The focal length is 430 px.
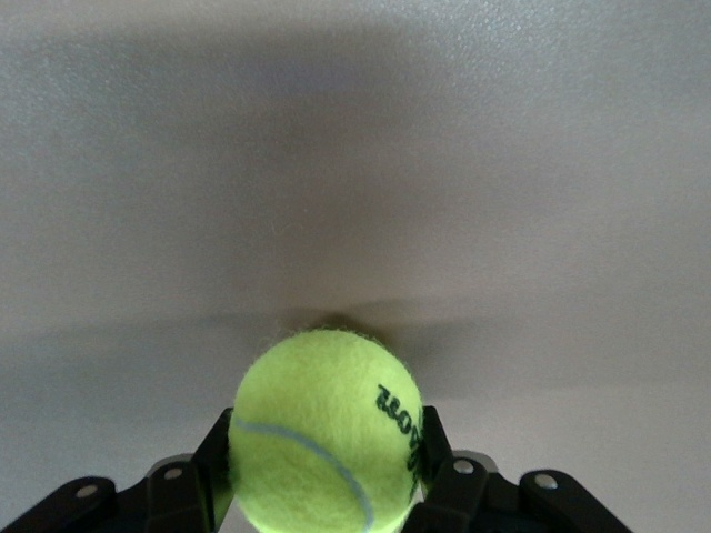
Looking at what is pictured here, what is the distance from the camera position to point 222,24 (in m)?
0.12

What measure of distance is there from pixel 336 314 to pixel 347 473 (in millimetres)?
60

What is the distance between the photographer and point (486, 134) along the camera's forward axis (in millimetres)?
131

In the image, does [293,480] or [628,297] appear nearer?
[293,480]

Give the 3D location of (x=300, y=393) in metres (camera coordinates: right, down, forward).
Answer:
(-0.016, 0.035, 0.122)

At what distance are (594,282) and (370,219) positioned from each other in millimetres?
84

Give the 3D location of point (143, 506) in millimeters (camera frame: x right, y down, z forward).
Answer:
(-53, 59, 105)

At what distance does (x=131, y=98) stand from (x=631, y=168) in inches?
6.14

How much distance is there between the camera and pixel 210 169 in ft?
0.45

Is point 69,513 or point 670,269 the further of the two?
point 670,269

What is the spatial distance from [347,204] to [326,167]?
1.4 centimetres

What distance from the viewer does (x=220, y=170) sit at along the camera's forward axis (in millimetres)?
137

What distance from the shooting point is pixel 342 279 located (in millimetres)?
154

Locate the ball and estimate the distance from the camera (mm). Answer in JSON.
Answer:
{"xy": [327, 430], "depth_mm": 116}

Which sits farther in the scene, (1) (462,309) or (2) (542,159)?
(1) (462,309)

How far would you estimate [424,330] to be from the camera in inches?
6.40

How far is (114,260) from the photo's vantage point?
152 millimetres

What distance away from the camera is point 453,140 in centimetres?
13.2
